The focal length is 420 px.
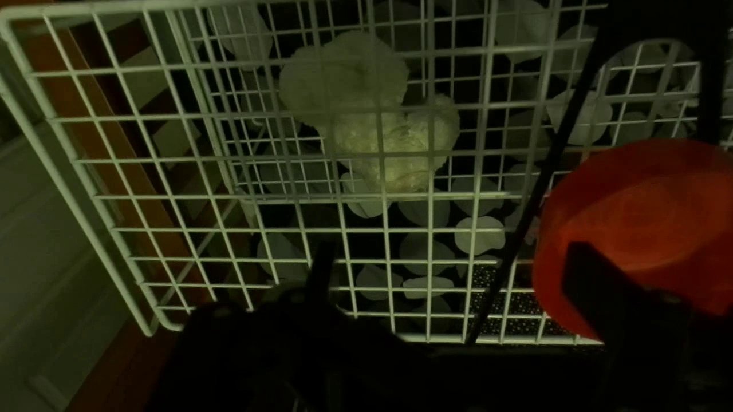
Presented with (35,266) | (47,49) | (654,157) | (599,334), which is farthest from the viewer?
(35,266)

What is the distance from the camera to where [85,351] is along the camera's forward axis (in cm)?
137.7

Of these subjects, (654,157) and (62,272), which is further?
(62,272)

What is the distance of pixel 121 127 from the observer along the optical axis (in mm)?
490

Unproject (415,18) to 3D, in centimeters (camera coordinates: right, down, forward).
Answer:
(5.5, -23.0, 50.8)

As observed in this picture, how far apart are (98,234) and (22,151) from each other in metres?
1.24

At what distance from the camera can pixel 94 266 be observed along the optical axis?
54.93 inches

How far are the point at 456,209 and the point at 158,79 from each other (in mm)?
485

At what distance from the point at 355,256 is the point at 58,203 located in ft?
3.48

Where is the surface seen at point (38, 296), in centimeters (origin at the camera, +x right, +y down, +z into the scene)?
(-96.6, 26.0, 122.7)

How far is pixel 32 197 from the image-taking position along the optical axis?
1200 mm

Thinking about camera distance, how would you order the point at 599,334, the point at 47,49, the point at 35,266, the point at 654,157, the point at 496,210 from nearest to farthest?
the point at 599,334, the point at 654,157, the point at 47,49, the point at 496,210, the point at 35,266

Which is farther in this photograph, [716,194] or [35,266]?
[35,266]

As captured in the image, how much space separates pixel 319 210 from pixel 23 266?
101.6 centimetres

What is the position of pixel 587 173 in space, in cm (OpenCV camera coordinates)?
(11.0, -1.8, 21.3)

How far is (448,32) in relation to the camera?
511 mm

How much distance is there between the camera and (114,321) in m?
1.48

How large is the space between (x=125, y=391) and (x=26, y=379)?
103.4 centimetres

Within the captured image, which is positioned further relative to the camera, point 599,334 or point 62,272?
point 62,272

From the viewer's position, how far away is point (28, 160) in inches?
47.28

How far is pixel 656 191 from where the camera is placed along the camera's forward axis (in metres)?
0.19

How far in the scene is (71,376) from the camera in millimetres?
1333

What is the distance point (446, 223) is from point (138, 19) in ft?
1.75
